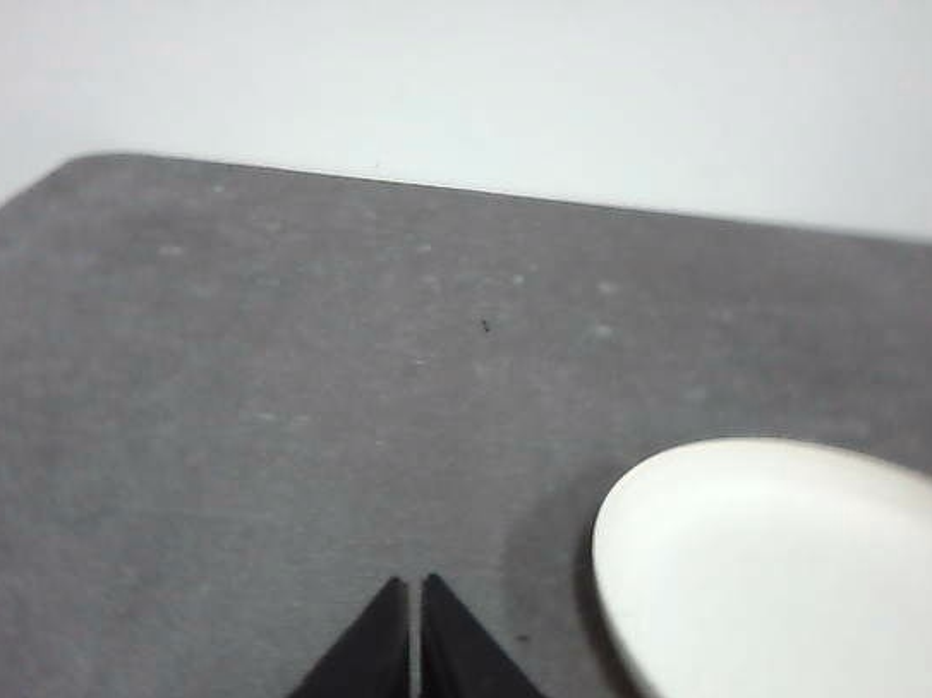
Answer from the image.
The lateral move that lines the hand up with the white plate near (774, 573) is 142 mm to the right.
The approach-axis offset between the TCP and the white plate is 165 mm.
